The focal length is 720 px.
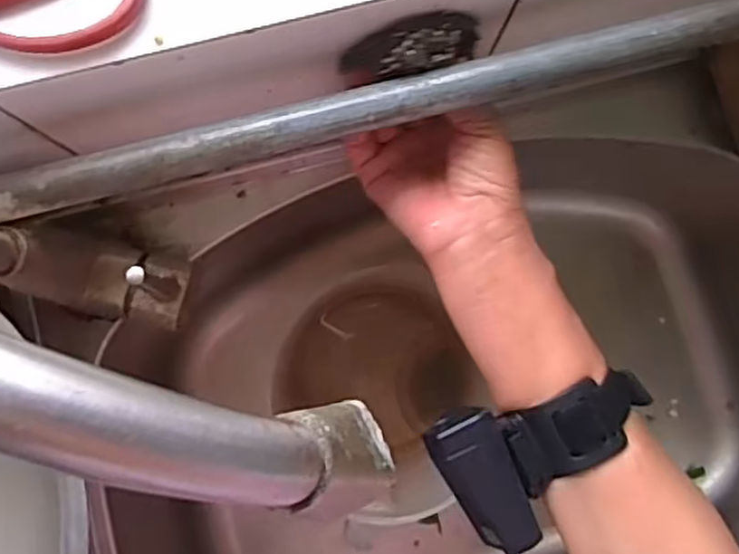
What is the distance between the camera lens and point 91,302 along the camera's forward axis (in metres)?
0.41

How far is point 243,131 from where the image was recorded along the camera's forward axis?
13.03 inches

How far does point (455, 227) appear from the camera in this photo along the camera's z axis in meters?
0.36

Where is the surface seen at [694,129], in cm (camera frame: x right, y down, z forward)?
(22.7, -10.6, 49.4)

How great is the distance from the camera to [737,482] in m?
0.63

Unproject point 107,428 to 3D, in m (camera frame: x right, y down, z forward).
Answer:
(-0.043, 0.024, 0.121)

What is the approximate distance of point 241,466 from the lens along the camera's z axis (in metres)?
0.14

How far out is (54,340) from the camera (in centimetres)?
47.6

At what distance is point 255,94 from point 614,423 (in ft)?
0.82

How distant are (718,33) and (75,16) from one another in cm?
30.4

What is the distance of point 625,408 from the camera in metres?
0.36

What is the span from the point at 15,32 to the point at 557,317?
28.4 cm

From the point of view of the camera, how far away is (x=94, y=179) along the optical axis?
332 mm

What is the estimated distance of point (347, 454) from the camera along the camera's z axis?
0.564 ft

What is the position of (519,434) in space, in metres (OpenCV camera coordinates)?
(0.073, 0.074, 0.363)
